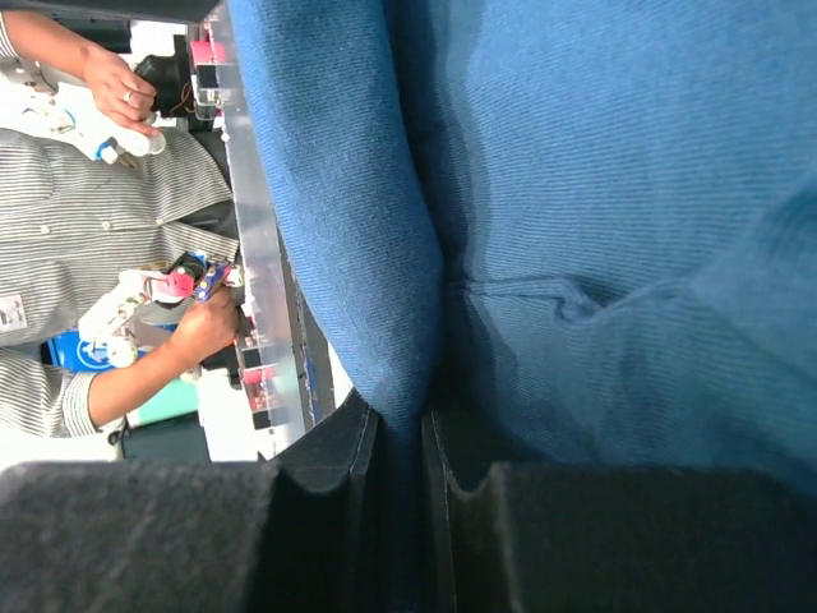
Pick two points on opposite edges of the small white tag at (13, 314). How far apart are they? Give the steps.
Actual span ~ 5.3 cm
Edge pixels: (13, 295), (13, 330)
Apparent span = 330 - 295 = 35 px
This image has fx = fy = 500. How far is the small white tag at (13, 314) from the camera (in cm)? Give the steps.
Distance = focal length * actual span / apparent span = 500 * 5.3 / 35 = 75.7 cm
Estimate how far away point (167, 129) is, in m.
0.947
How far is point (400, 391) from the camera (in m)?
0.109
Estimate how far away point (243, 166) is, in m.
0.568
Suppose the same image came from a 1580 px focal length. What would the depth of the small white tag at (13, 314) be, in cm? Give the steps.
Distance = focal length * actual span / apparent span = 1580 * 5.3 / 35 = 239.3 cm
